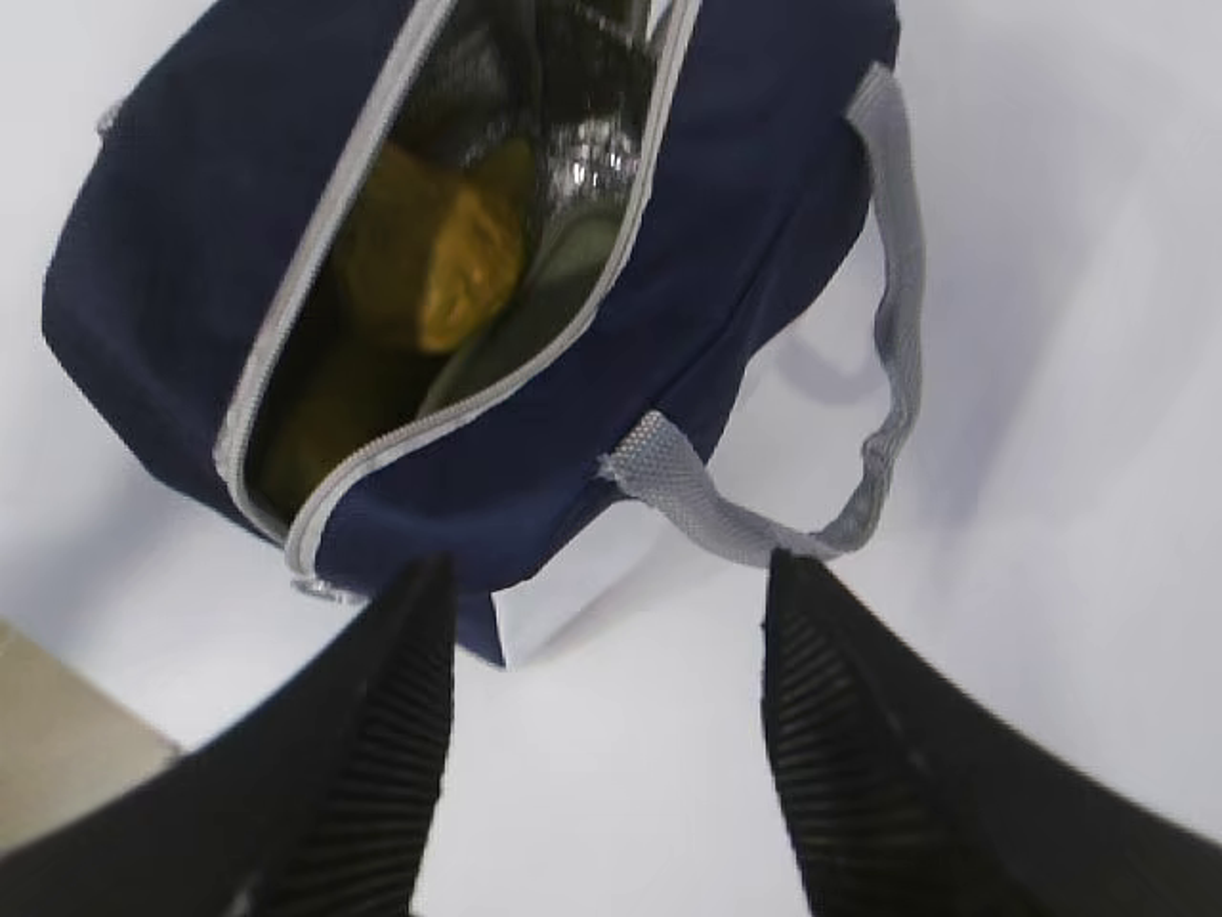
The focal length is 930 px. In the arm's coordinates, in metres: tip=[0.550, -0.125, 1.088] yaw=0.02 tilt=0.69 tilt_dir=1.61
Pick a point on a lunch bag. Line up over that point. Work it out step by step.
Lunch bag: pixel (743, 211)
Where the gripper would land: (608, 656)
Error right in the image ≈ 0.036 m
Error up in the image ≈ 0.105 m
Image right, in the arm's axes = (cos(yaw), sin(yaw)) = (cos(0.02), sin(0.02)) = (1.000, 0.020)
Image up, in the arm's axes = (-sin(yaw), cos(yaw)) = (-0.020, 1.000)
Move = error right × image right + error up × image up = 0.036 × (1.000, 0.020) + 0.105 × (-0.020, 1.000) = (0.034, 0.106) m
Goal = tip + move = (0.550, -0.125) + (0.034, 0.106) = (0.584, -0.019) m
Distance to move = √(0.034² + 0.106²) = 0.111 m
Lined up already (within 0.02 m)? 0.111 ≥ 0.02, so no
